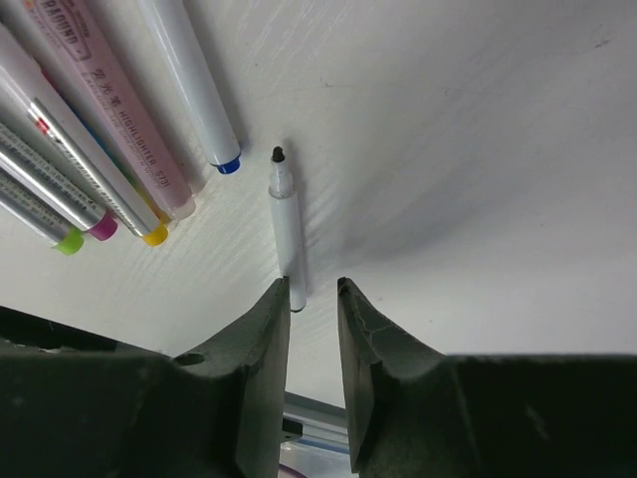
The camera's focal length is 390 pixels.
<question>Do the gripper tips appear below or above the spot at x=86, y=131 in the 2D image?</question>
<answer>Below</answer>
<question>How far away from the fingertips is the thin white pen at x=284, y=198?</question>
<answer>4.1 centimetres</answer>
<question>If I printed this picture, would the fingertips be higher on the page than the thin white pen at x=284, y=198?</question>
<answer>No</answer>
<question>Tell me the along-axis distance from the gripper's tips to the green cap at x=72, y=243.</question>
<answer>1.0 centimetres</answer>
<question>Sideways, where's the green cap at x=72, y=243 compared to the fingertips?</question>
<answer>Left by 9.1 centimetres</answer>
